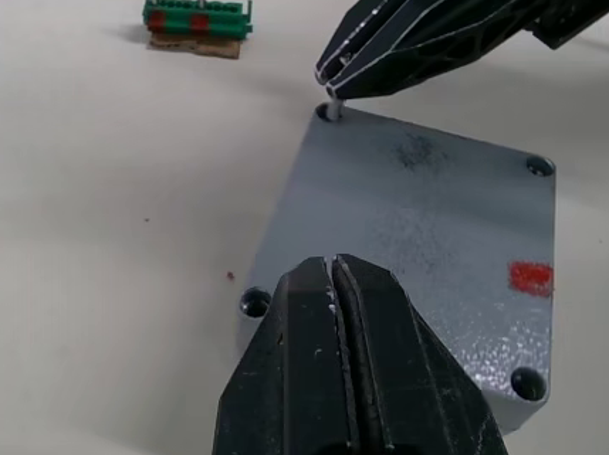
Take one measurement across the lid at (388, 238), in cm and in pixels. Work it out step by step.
Actual size ≈ 7.1 cm
Edge pixels: (281, 194), (552, 306)
Size in pixels = √((552 − 281)² + (306 − 194)²) = 293 px
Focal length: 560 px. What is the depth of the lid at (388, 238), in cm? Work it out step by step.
Distance = focal length × actual size ÷ size in pixels = 560 × 7.1 ÷ 293 = 13.6 cm
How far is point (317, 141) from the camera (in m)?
0.15
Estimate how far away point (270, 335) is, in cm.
7.3
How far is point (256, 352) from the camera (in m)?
0.07
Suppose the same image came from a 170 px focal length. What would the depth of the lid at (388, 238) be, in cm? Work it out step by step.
Distance = focal length × actual size ÷ size in pixels = 170 × 7.1 ÷ 293 = 4.1 cm
